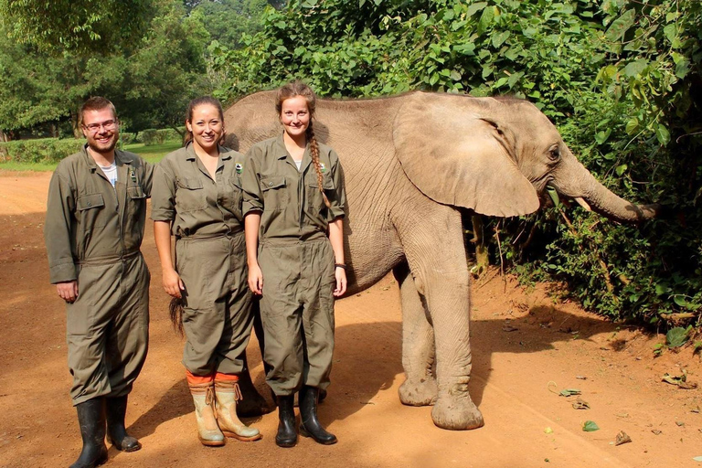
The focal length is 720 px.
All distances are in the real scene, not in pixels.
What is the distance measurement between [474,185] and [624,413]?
2270 mm

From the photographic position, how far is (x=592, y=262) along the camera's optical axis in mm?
7785

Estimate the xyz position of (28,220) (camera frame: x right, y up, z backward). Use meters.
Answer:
(-7.57, 0.31, -16.88)

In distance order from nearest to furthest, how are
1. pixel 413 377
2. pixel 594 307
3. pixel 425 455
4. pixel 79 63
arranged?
pixel 425 455 < pixel 413 377 < pixel 594 307 < pixel 79 63

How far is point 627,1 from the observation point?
6.00 meters

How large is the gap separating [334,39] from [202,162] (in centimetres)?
729

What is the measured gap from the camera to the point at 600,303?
8.01 metres

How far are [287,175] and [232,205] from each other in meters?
0.46

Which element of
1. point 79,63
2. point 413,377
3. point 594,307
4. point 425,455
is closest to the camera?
point 425,455

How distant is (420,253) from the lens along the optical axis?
18.7 ft

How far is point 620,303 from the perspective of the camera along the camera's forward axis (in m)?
7.54

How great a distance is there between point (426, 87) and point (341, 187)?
4174 mm

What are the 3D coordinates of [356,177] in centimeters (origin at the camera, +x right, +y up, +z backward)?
(4, 45, -581)

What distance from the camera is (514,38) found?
8.54m

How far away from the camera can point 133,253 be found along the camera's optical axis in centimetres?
520

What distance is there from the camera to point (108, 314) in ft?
16.4

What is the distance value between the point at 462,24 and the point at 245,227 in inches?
198

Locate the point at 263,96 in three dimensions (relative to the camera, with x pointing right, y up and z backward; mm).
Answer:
(-724, 1142, -5957)

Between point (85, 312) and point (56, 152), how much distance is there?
3094 cm

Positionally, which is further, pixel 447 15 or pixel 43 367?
pixel 447 15

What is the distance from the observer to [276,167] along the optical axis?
5129 mm
